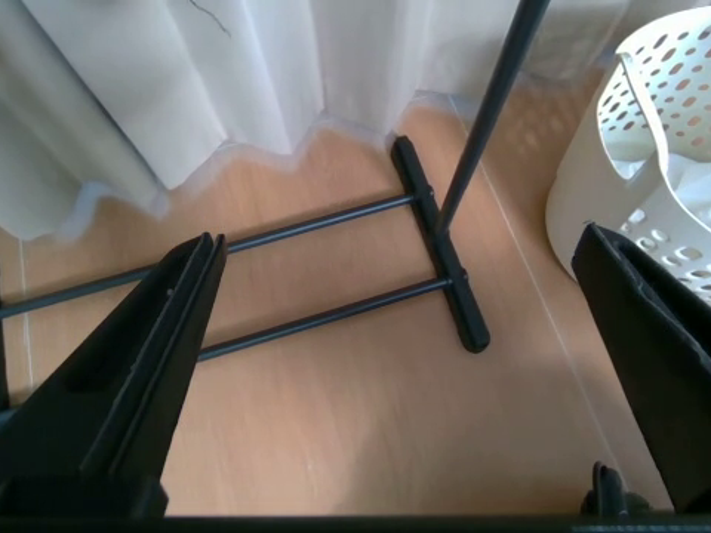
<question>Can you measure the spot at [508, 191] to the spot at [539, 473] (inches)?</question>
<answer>18.9 inches</answer>
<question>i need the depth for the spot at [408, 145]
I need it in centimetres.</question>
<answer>89.5 centimetres</answer>
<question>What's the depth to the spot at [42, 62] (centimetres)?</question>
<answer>54.1 centimetres</answer>
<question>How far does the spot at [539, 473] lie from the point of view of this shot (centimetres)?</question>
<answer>71.1 centimetres</answer>
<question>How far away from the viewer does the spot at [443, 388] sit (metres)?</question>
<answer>0.761 metres</answer>
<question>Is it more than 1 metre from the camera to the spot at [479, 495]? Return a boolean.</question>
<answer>False</answer>
